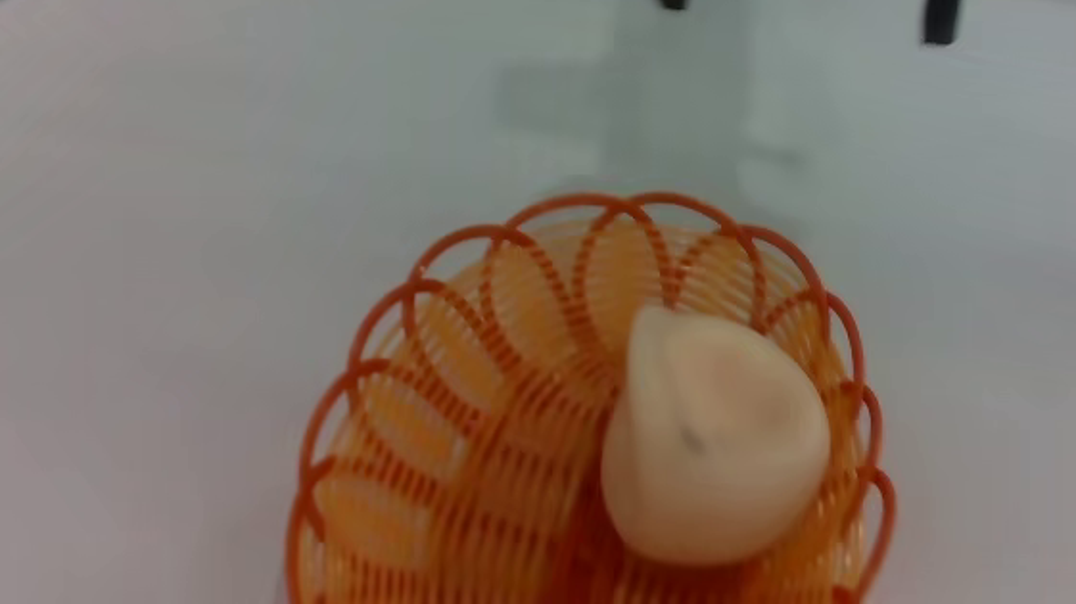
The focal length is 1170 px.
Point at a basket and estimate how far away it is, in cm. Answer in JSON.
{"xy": [411, 432], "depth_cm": 34.3}
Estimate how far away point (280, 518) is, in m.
0.34
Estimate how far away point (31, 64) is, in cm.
51.9
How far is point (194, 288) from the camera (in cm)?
41.0
